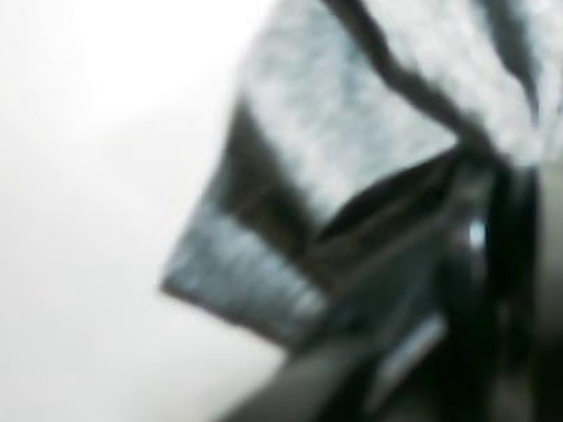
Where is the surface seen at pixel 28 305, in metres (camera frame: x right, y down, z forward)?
(-0.059, 0.024, 0.215)

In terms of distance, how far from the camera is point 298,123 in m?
0.216

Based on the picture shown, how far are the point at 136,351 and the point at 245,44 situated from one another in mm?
89

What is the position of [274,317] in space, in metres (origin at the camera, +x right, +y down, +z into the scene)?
(-0.001, 0.027, 0.203)

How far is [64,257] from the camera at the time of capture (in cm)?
21.8

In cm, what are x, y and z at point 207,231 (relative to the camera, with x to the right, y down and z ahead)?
(-1.7, 0.6, 21.4)

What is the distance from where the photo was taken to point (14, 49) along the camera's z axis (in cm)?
23.8

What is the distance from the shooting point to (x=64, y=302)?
0.214m

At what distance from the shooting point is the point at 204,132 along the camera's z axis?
0.224m

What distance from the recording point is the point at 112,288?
0.213m

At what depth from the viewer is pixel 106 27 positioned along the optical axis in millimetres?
237

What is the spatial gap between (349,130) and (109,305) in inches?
2.97

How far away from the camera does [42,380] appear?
20.8 centimetres

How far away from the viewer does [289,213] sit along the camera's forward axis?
8.29 inches
